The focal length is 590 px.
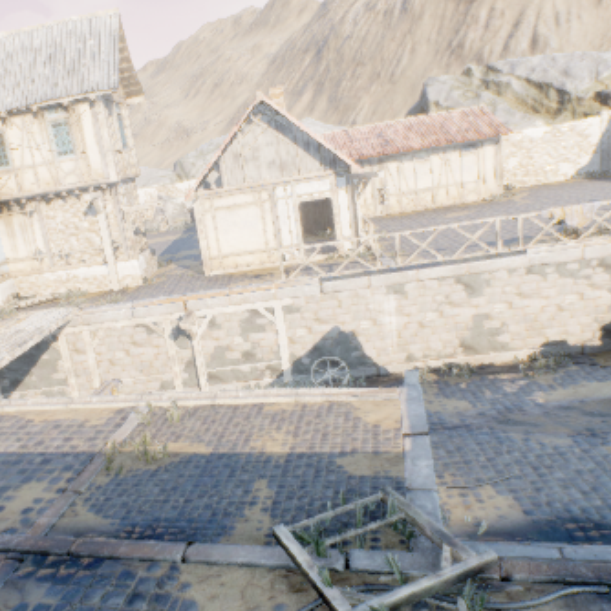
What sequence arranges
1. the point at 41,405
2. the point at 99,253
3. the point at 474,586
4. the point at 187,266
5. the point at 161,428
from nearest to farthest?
the point at 474,586 < the point at 161,428 < the point at 41,405 < the point at 99,253 < the point at 187,266

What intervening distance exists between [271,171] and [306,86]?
6408 centimetres

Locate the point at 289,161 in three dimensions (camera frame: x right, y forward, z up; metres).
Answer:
(-0.67, 20.81, 5.05)

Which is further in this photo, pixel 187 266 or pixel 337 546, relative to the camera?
pixel 187 266

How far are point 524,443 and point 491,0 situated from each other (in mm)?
61903

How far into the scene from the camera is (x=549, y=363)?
60.1ft

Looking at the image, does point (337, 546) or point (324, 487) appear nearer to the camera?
point (337, 546)

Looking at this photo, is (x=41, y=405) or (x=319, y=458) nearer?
(x=319, y=458)

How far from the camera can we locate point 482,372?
18845 mm

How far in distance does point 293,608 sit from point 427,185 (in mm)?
27158

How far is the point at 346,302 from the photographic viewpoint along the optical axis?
61.3ft

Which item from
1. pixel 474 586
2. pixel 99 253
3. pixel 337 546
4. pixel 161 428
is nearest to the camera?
pixel 474 586

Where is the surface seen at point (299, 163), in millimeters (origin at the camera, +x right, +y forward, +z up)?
(-357, 20823, 4979)

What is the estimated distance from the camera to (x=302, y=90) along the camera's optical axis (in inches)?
3167

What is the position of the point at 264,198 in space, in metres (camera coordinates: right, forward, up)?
(-1.60, 21.20, 3.87)

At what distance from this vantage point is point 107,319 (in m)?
18.2

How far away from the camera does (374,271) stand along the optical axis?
746 inches

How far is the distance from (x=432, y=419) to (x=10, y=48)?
19.3m

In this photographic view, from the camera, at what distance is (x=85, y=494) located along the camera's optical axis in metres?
7.84

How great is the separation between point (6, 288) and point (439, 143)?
20.7 metres

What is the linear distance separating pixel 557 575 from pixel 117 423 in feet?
22.8

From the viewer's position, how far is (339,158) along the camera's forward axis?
20783 mm

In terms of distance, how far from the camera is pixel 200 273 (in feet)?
73.6
